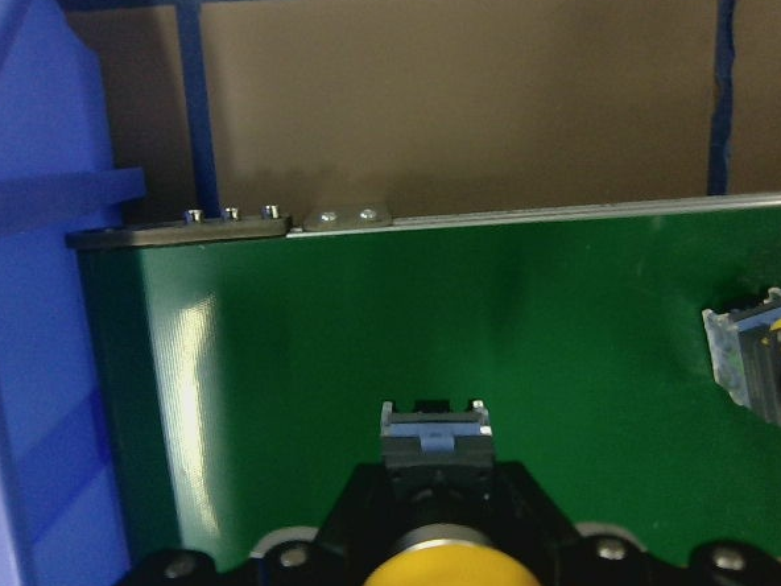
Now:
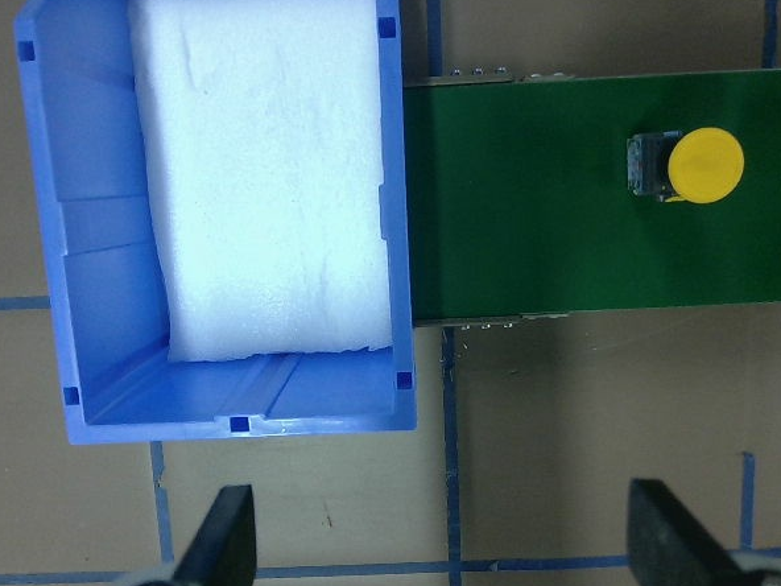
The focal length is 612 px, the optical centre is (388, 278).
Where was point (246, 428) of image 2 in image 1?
out of view
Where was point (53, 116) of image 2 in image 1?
out of view
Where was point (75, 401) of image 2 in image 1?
out of view
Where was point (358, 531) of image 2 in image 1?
out of view
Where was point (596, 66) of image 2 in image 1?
[457, 163]
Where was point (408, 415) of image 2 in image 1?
out of view
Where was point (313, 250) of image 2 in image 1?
hidden
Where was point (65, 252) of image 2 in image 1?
out of view
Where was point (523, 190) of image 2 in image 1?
[312, 407]
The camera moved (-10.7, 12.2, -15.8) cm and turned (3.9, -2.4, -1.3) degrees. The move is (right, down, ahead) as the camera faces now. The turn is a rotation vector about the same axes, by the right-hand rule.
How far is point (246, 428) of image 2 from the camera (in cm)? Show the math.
Same point in image 1: out of view, so can't triangulate
Estimated depth ≈ 34.7 cm
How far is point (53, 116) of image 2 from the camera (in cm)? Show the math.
Same point in image 1: out of view, so can't triangulate
Estimated depth ≈ 33.4 cm
